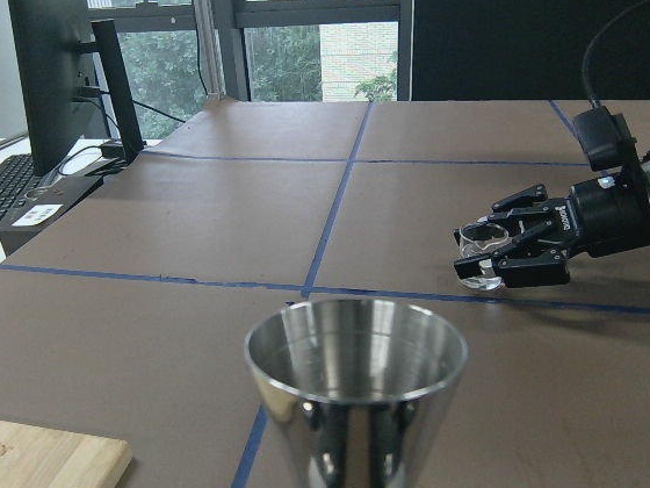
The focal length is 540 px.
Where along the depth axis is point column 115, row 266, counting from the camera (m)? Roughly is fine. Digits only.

0.66

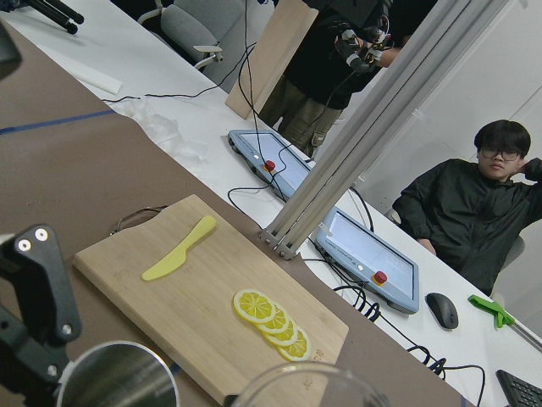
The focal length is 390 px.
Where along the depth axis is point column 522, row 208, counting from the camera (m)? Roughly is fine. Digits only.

1.63

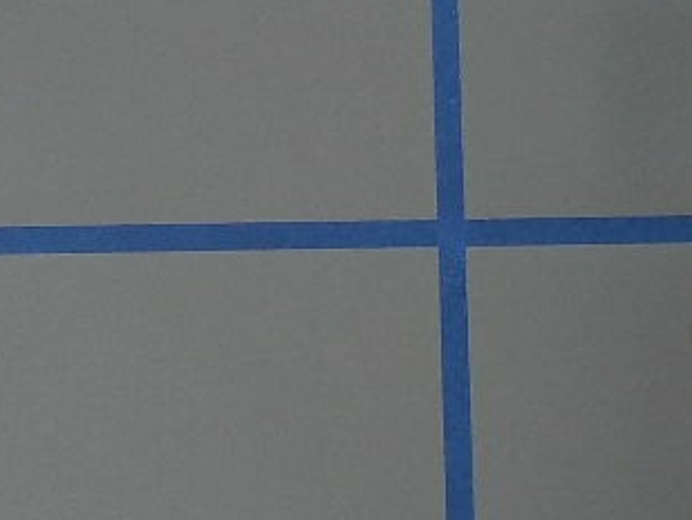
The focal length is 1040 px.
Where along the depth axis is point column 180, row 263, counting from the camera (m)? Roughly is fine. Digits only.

0.38

